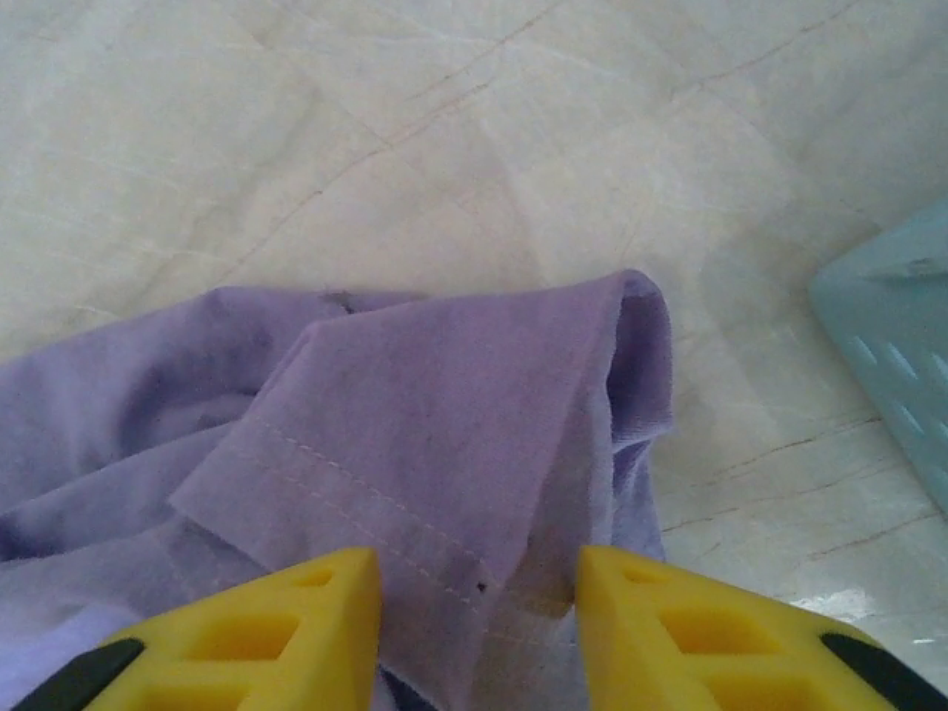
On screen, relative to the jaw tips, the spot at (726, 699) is lower.
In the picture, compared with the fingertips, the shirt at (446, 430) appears higher.
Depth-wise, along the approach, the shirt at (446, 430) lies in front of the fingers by 2.8 centimeters.
